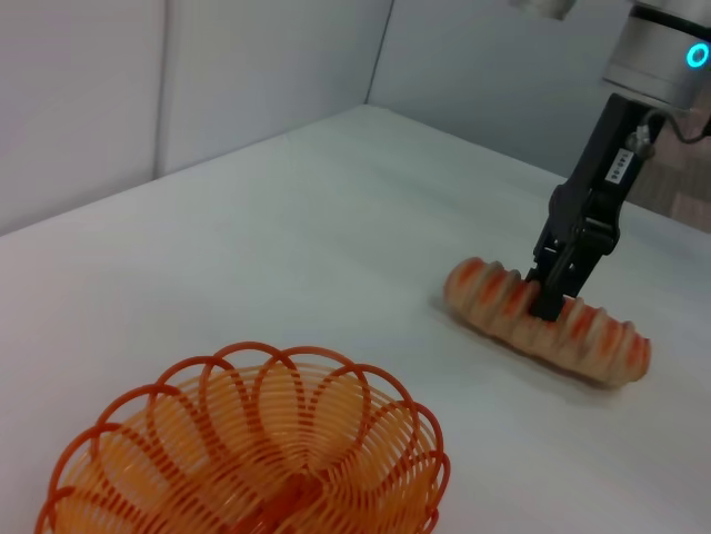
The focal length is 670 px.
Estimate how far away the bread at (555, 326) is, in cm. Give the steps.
Physical span ≈ 13.7 cm
Opposite edges: (447, 279), (648, 367)
Span in the image = √((648 − 447)² + (367 − 279)²) = 219 px
Depth = focal length × physical span / span in the image = 670 × 13.7 / 219 = 41.9 cm
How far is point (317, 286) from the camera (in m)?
0.476
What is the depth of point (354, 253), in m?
0.530
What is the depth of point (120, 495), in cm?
27.8
